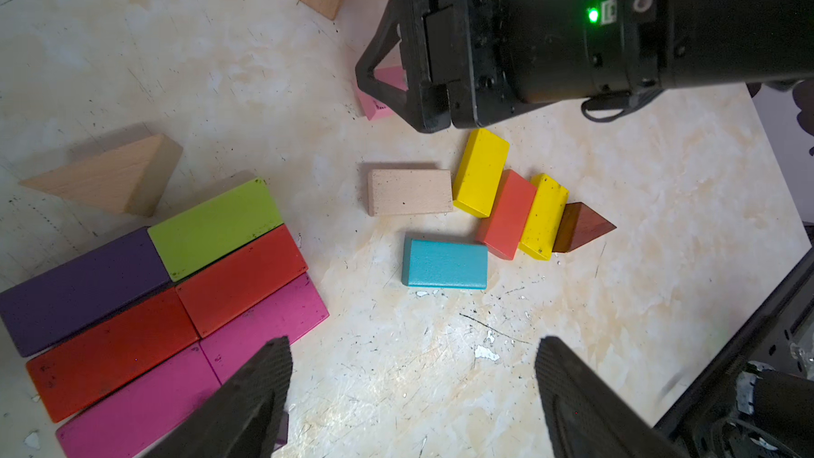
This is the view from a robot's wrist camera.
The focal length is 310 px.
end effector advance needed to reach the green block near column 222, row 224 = 3.1 in
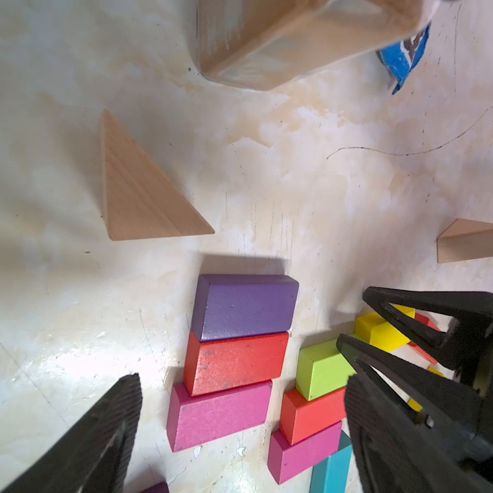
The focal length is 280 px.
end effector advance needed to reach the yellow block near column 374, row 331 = 4.1 in
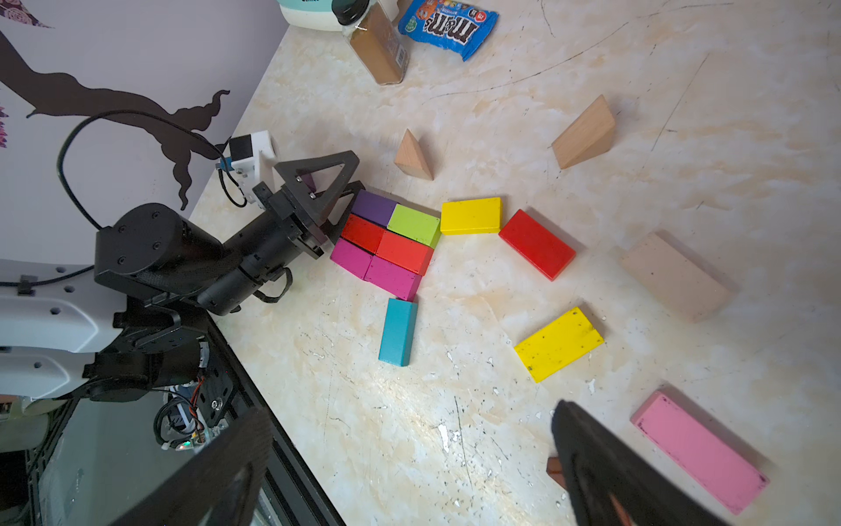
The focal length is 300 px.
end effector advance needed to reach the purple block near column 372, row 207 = 11.0 in
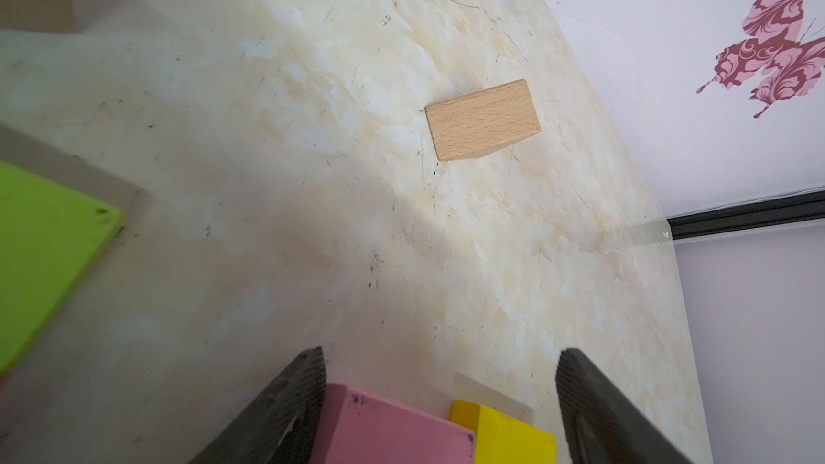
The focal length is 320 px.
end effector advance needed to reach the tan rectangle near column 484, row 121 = 4.0 in
